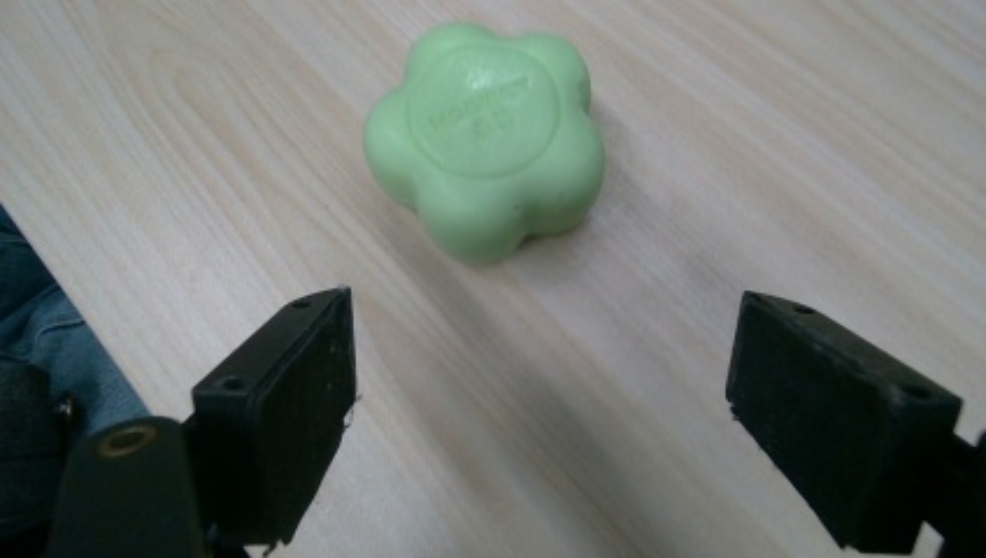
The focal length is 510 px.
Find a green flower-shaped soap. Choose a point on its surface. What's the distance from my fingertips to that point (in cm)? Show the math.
Where the fingertips would meet: at (532, 308), depth ≈ 11.2 cm
Green flower-shaped soap: at (484, 145), depth ≈ 12.5 cm
Forward = object depth - fingertip depth = 12.5 - 11.2 = 1.3 cm
Right of the fingertips ≈ -1.1 cm
Down from the fingertips ≈ -4.0 cm
Total distance = sqrt(forward^2 + right^2 + down^2) = sqrt(1.3^2 + (-1.1)^2 + (-4.0)^2) = 4.3 cm
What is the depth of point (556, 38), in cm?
13.6
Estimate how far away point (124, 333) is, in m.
0.154
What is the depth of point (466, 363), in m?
0.148
